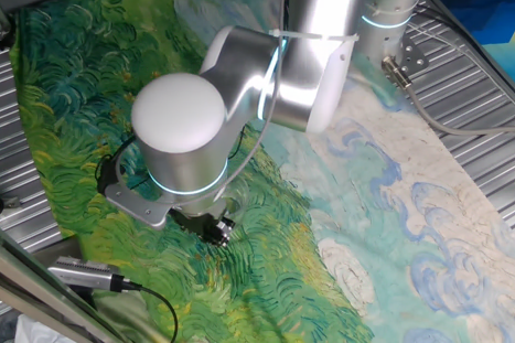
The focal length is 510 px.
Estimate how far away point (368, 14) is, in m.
1.072
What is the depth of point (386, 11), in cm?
104.3
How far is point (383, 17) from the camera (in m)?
1.058
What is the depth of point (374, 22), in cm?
107.9
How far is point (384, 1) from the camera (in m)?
1.022
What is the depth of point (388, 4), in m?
1.026
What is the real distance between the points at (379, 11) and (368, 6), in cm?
2.6
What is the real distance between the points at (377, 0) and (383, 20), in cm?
5.3
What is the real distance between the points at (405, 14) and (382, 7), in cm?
6.1
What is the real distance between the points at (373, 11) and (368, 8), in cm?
1.2
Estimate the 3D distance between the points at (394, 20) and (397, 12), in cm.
2.3
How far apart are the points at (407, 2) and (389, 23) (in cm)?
6.1
